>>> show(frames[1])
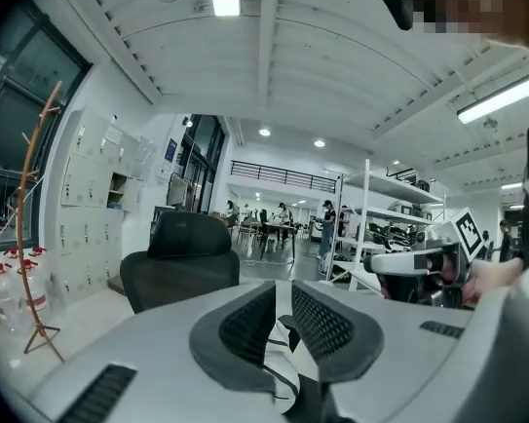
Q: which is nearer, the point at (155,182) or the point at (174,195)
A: The nearer one is the point at (155,182).
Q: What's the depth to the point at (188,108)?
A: About 6.5 ft.
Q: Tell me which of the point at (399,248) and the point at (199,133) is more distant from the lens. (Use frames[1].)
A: The point at (199,133), I'd say.
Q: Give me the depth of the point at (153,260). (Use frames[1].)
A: Close to 1.6 ft.
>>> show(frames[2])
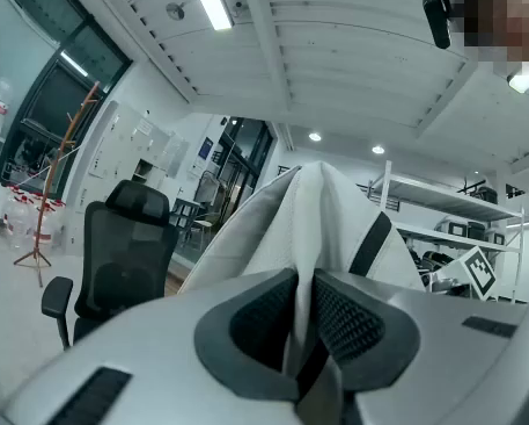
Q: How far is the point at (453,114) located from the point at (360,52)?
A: 4.3 ft or so.
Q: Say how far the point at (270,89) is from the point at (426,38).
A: Close to 6.7 ft.
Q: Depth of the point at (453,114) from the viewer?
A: It's about 3.5 ft away.
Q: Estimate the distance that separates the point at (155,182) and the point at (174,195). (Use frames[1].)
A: roughly 2.3 ft
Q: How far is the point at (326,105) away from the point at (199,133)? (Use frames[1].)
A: It's about 13.5 ft.
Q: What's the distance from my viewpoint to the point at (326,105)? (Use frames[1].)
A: Roughly 5.9 ft.
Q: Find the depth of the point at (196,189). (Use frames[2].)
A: Maybe 12.9 ft.
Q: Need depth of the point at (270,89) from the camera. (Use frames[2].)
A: Roughly 7.1 ft from the viewpoint.
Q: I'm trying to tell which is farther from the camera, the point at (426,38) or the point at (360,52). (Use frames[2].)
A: The point at (360,52) is farther.
